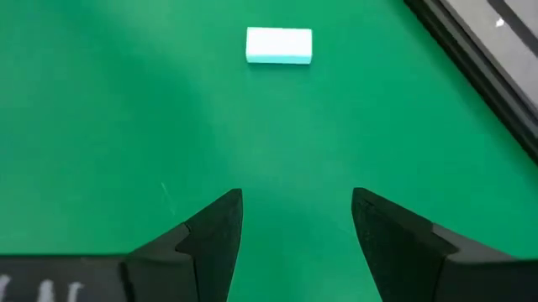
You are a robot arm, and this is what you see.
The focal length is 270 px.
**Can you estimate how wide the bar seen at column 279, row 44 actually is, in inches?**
1.2 in

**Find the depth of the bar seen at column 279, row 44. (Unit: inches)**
9.7 in

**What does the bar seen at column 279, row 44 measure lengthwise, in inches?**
2.3 in

